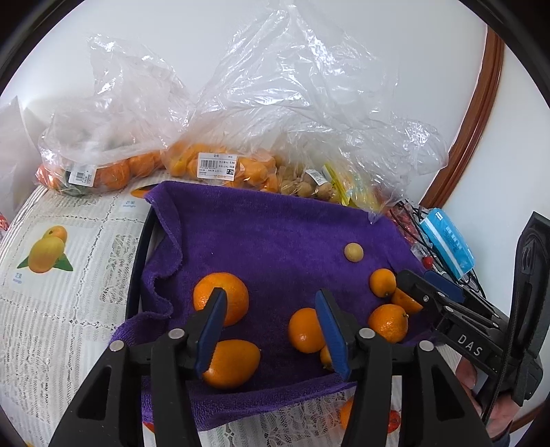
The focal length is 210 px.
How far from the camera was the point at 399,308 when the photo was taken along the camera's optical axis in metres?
0.165

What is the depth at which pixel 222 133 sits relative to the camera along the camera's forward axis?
23.2 centimetres

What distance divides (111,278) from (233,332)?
0.115 metres

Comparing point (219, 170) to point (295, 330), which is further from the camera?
point (219, 170)

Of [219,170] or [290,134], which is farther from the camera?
[219,170]

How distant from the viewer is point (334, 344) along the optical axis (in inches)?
3.06

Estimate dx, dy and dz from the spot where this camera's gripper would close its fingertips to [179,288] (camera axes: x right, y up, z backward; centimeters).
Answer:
(-7.5, -0.6, -2.7)

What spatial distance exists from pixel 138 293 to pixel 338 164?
0.918ft

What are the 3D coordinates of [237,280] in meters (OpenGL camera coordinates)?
(-0.025, -0.030, -0.149)

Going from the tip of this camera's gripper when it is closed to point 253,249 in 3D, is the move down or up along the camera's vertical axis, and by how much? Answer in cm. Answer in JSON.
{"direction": "up", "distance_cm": 2.4}

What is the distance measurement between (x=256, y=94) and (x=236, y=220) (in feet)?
0.464

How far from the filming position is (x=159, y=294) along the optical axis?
133 mm

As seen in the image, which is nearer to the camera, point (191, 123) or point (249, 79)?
point (249, 79)

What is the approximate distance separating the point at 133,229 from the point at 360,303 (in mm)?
253

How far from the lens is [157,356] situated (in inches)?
2.32

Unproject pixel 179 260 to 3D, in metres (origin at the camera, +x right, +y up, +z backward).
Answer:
(-0.079, -0.019, -0.167)

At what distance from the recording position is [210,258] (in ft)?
0.626

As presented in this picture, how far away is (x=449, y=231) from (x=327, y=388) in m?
0.400

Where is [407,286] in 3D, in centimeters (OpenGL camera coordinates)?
(11.5, -4.0, -14.8)

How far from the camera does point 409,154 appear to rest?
15.3 cm

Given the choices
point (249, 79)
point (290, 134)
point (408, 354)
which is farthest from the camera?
point (290, 134)

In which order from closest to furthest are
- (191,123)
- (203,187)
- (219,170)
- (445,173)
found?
(191,123) < (203,187) < (219,170) < (445,173)

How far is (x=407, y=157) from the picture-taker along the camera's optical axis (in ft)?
0.512

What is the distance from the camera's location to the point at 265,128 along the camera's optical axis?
231mm

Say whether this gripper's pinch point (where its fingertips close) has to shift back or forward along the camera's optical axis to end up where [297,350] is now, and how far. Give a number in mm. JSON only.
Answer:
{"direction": "forward", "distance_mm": 21}

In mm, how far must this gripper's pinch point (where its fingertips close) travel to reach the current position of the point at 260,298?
51

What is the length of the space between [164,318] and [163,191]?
0.407 ft
